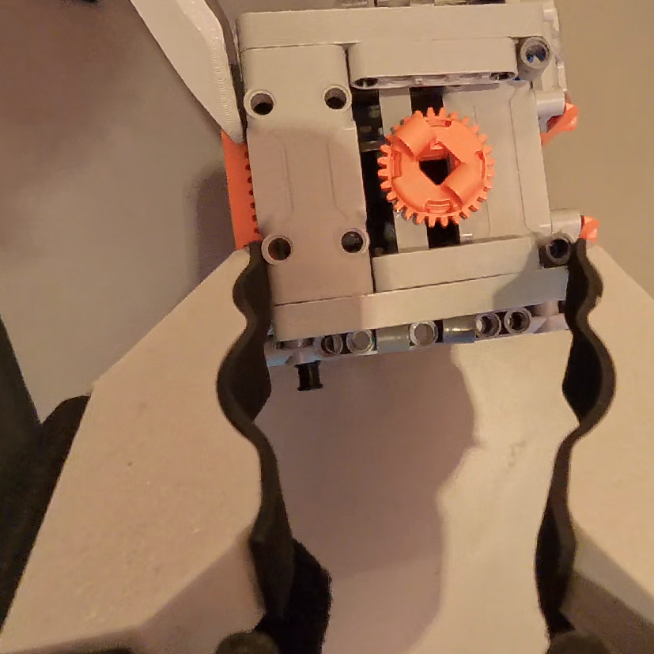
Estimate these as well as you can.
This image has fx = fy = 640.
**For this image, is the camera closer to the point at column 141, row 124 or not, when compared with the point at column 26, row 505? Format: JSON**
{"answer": false}

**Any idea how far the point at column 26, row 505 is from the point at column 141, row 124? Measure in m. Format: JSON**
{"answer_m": 0.213}

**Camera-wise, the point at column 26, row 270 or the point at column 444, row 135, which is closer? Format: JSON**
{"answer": "point at column 444, row 135"}

